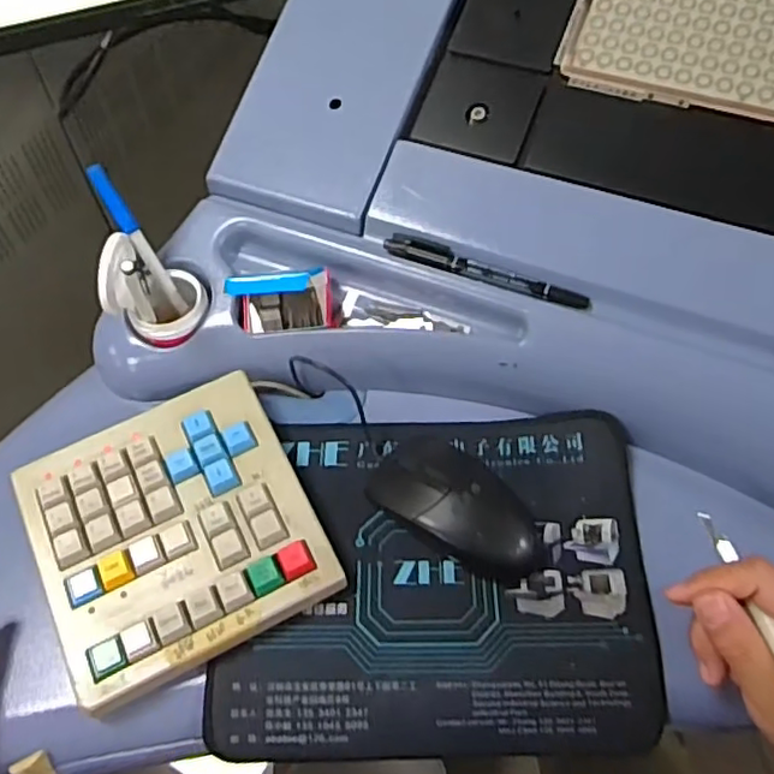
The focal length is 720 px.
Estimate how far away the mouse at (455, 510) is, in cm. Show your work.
Edge pixels: (381, 458), (542, 564)
Real span parallel to the image plane: about 11.7 cm
Span in pixels = sqrt((542 - 381)^2 + (564 - 458)^2) = 193 px
Depth = focal length * real span / span in pixels = 720 * 11.7 / 193 = 43.6 cm
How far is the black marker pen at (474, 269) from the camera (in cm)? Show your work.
Edge pixels: (384, 239), (591, 302)
Real span parallel to the image plane: about 14.1 cm
Span in pixels = sqrt((591 - 384)^2 + (302 - 239)^2) = 216 px
Depth = focal length * real span / span in pixels = 720 * 14.1 / 216 = 47.0 cm
